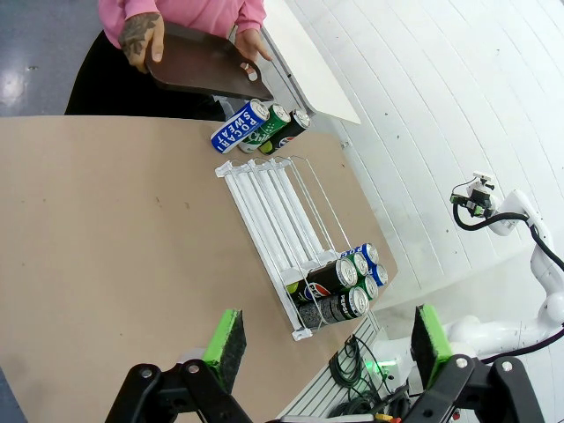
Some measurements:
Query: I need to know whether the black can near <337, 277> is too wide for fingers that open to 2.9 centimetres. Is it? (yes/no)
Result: yes
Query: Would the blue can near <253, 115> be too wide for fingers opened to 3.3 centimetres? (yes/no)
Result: yes
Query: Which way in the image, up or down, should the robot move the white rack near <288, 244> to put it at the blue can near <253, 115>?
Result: up
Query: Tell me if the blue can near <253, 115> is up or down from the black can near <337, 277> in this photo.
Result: up
